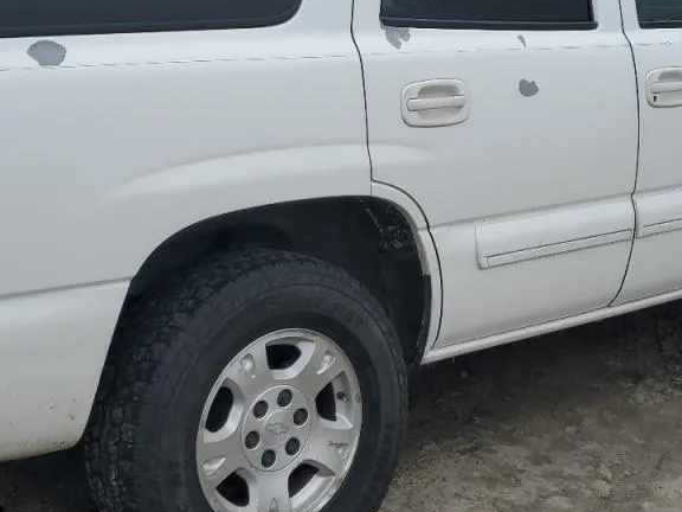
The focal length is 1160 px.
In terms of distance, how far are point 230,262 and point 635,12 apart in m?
1.60

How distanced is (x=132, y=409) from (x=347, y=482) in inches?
26.4

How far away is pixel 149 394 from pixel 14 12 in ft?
2.84

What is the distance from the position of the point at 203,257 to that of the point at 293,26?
0.60 meters

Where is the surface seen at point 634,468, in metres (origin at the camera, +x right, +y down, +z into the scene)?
(0.92, 0.66, 3.75)

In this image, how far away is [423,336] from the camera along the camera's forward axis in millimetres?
3170

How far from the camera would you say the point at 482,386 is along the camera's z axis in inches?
171

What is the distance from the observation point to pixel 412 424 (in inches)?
158

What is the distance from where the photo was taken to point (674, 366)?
15.3ft

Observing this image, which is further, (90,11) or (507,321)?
(507,321)

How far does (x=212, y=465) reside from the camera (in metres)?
2.71

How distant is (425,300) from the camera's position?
3127mm

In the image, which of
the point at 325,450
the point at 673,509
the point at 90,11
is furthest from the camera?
the point at 673,509

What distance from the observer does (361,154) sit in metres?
2.81

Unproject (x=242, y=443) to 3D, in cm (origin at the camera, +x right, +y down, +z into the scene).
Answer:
(-23, 44, 275)

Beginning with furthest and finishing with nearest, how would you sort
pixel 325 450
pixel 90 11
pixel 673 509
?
pixel 673 509, pixel 325 450, pixel 90 11

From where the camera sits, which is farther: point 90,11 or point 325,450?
point 325,450

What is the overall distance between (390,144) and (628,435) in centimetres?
165

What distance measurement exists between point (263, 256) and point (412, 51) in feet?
2.13

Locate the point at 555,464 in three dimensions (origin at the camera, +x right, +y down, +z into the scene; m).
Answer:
(0.67, 0.65, 3.75)

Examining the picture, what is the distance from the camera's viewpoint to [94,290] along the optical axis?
7.98ft

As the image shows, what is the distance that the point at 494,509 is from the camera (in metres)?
3.44
